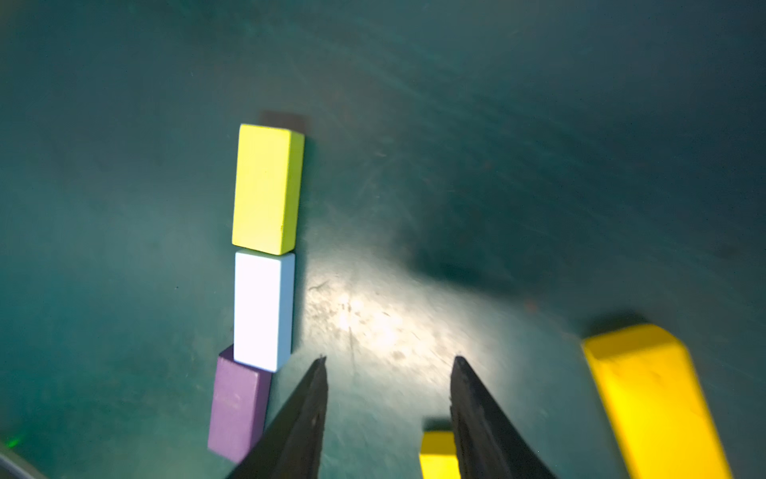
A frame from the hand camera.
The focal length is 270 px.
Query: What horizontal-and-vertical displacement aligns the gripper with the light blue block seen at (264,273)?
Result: To center the light blue block seen at (264,273) on the tool axis, the gripper moves 6.2 cm to the left and 0.6 cm up.
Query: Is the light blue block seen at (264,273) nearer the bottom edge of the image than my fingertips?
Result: No.
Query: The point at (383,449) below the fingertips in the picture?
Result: Yes.
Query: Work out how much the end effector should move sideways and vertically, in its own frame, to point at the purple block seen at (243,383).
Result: The sideways and vertical offset from the gripper's axis to the purple block seen at (243,383) is 8.0 cm to the left and 5.3 cm down.
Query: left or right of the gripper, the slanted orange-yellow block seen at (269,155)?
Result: With the gripper as reference, the slanted orange-yellow block seen at (269,155) sits to the left.
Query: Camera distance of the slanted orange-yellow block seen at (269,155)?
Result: The slanted orange-yellow block seen at (269,155) has a depth from the camera of 13.2 cm.
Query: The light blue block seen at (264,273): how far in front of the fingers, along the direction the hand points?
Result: The axial distance from the jaws to the light blue block seen at (264,273) is 5.3 cm.
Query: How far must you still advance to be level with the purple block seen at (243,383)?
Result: Projected onto the approach axis, the distance from the fingertips to the purple block seen at (243,383) comes to 3.7 cm.
